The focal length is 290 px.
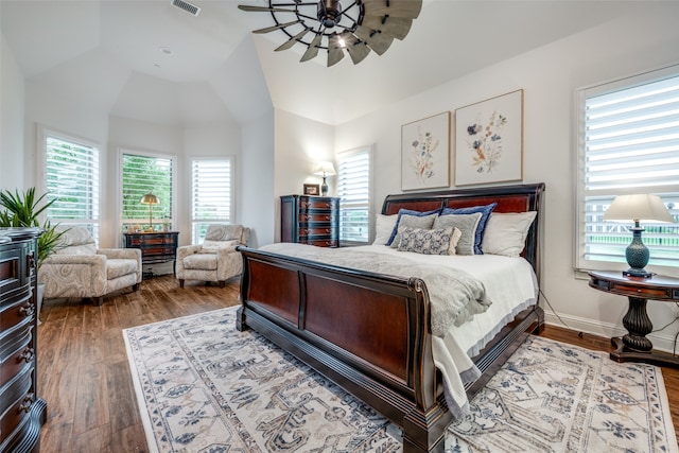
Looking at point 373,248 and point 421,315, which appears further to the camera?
point 373,248

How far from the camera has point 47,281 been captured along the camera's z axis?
352cm

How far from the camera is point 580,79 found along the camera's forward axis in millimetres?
2877

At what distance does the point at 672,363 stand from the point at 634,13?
2.95m

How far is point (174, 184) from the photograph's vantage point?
5.88 m

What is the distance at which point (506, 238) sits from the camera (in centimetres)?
292

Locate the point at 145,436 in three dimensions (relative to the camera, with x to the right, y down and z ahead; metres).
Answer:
(-1.01, 1.10, 1.50)

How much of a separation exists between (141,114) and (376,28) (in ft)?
16.9

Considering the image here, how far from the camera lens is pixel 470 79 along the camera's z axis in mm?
3682

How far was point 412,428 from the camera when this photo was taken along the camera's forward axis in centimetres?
135

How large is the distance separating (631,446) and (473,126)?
3.22m

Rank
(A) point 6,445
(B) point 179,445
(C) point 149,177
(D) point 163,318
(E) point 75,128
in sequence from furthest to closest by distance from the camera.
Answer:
(C) point 149,177
(E) point 75,128
(D) point 163,318
(B) point 179,445
(A) point 6,445

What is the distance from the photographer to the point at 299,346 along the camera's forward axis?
2.17 metres

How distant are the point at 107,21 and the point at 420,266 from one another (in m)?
4.90

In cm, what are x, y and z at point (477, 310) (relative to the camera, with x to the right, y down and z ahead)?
(77, 47, 161)

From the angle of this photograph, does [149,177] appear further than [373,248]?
Yes

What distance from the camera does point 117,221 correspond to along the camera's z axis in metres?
5.25

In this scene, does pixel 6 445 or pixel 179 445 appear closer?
pixel 6 445

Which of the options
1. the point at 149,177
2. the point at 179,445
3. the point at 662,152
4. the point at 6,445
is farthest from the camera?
the point at 149,177

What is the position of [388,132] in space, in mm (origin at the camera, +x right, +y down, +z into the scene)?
(799, -1529, 4672)

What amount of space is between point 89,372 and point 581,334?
4245mm

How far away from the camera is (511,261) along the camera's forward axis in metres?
2.61

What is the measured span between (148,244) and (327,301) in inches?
183
